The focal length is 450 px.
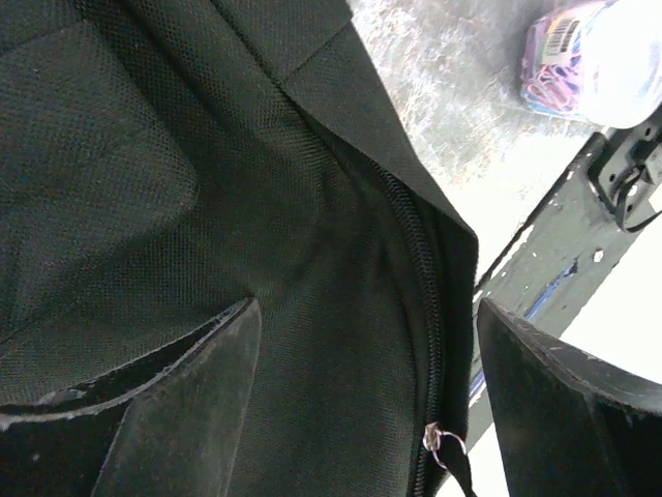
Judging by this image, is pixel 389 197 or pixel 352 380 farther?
pixel 352 380

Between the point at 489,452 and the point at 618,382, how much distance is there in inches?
14.06

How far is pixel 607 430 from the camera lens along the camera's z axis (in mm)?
62

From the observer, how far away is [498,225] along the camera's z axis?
27.9 cm

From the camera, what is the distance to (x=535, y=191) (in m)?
0.28

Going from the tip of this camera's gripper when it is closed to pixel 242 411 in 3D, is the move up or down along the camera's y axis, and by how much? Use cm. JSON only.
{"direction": "down", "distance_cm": 2.7}

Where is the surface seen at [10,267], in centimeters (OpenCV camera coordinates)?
(-7.0, 0.4, 10.4)

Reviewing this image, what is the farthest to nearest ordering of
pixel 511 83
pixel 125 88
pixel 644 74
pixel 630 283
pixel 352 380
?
1. pixel 630 283
2. pixel 511 83
3. pixel 644 74
4. pixel 352 380
5. pixel 125 88

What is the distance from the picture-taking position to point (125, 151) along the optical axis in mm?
103

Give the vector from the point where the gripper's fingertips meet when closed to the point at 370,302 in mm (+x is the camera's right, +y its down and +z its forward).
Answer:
(2, 1, 16)

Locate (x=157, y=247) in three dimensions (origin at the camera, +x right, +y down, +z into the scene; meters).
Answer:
(-0.051, 0.000, 0.138)

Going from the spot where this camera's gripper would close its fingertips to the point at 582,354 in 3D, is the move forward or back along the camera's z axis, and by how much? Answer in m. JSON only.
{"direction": "back", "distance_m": 0.059}

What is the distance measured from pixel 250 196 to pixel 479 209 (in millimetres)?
170

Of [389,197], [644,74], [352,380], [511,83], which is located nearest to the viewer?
[389,197]

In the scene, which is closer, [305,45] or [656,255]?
[305,45]

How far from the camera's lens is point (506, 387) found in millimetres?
111

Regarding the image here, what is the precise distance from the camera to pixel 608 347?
397 millimetres

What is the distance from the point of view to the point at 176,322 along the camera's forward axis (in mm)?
149

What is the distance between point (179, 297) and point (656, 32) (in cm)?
24.2

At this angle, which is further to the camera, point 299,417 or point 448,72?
point 448,72

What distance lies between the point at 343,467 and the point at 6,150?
149 millimetres

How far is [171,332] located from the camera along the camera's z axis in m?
0.15

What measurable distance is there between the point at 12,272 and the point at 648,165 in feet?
1.17

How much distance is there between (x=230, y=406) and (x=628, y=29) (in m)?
0.23

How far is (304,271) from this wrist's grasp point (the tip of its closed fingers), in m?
0.03

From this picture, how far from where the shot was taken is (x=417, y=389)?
0.17m

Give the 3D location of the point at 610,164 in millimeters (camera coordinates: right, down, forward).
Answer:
(192, -58, 288)
